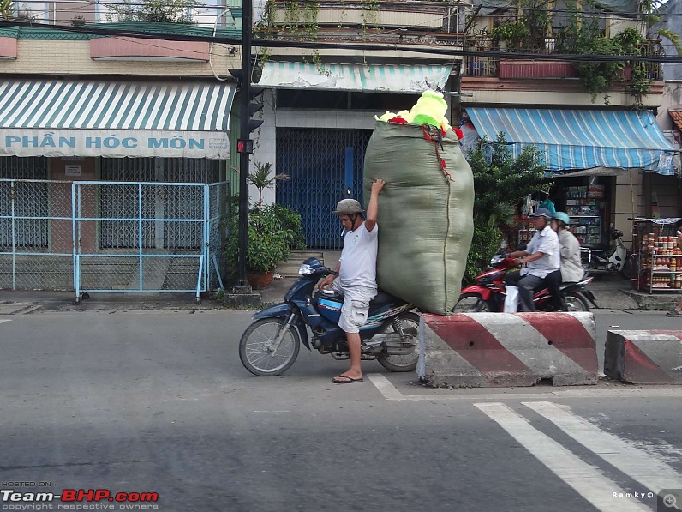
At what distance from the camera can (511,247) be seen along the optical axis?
47.7ft

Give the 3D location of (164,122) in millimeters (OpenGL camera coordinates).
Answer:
(-3113, 2363, -12948)

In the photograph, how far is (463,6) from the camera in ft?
46.9

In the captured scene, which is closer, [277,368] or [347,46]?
[277,368]

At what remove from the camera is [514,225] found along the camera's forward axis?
14.2 metres

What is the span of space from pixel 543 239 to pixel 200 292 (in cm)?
629

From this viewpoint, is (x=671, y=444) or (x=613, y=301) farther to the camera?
(x=613, y=301)

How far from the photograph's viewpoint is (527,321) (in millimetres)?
6674

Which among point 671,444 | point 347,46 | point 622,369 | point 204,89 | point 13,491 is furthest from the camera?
point 204,89

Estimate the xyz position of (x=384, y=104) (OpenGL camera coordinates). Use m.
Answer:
(0.90, 3.14, -15.17)

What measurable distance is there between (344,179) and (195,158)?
348 centimetres

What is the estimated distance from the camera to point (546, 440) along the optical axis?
513 centimetres

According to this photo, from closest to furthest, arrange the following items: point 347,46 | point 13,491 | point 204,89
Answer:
point 13,491
point 347,46
point 204,89

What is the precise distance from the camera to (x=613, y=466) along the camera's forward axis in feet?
15.3

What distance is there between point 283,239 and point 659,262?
6830 millimetres

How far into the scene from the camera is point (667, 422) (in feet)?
18.5

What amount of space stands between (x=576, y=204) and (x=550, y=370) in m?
9.81

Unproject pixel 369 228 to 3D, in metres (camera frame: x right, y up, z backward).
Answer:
(0.26, 0.25, -6.74)

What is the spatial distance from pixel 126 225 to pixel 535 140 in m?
7.93

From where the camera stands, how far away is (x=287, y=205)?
1517 centimetres

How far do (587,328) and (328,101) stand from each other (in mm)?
9505

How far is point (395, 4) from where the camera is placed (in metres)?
14.1

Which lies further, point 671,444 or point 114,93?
point 114,93
